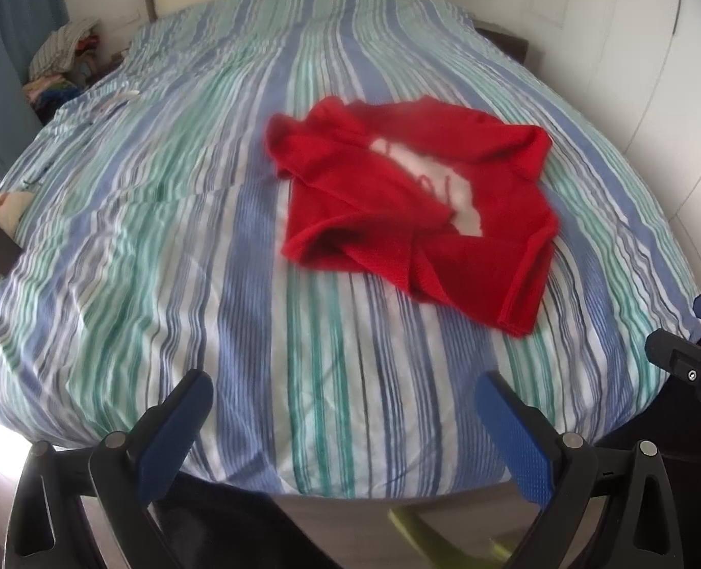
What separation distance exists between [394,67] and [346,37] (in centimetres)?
44.3

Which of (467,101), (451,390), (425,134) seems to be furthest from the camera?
(467,101)

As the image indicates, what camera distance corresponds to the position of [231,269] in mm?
307

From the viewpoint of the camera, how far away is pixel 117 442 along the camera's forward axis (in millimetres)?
59

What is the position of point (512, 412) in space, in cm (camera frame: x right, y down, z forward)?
(4.9, 3.9, 8.1)

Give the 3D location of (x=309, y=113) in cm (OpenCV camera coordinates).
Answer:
(-6.5, -27.6, 45.3)

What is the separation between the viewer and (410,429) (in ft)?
0.749

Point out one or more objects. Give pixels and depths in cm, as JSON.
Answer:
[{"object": "striped bedspread", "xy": [168, 231], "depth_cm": 33.7}, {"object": "small red knitted sweater", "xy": [418, 200], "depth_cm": 34.4}]

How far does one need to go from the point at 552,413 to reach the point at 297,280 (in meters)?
0.286

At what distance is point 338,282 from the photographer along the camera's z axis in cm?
29.9

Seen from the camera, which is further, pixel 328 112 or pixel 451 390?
pixel 328 112

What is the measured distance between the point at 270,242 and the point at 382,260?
12.5cm

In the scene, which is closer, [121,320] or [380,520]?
[121,320]

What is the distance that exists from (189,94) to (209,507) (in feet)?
2.633

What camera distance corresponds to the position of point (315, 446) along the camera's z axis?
224mm

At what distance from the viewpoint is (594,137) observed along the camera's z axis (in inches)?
18.35

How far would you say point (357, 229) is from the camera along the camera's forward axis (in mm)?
290

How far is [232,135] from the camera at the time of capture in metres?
0.449
